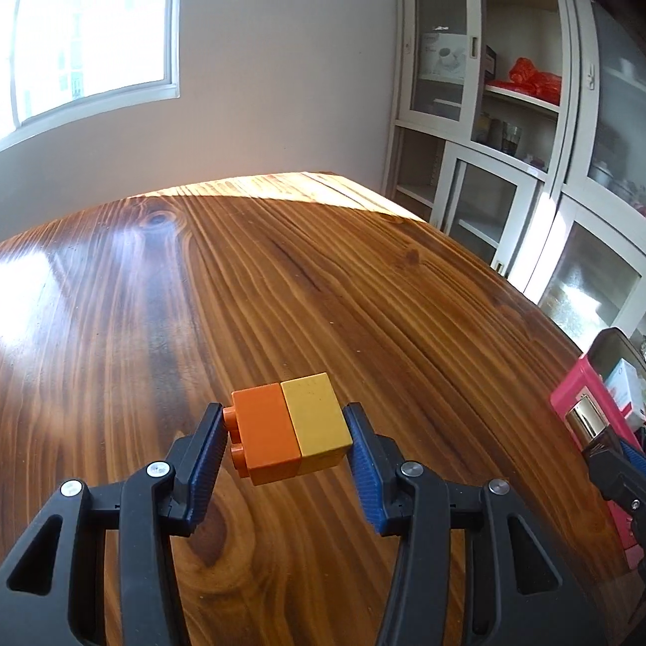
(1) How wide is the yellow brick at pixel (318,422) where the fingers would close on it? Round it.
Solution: 2 centimeters or so.
